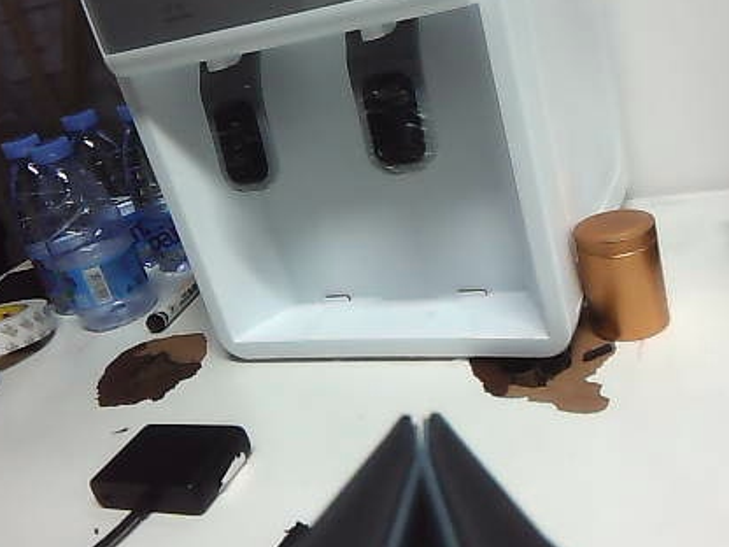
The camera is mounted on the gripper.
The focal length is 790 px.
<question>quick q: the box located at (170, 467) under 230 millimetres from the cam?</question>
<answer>No.</answer>
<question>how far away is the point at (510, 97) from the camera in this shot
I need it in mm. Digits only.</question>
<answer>393</answer>
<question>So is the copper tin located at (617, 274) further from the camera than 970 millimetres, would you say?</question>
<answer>No.</answer>
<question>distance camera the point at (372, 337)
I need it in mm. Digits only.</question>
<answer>511</answer>
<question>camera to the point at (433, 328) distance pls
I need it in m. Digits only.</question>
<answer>0.496</answer>
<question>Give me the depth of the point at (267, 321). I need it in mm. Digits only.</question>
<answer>570</answer>
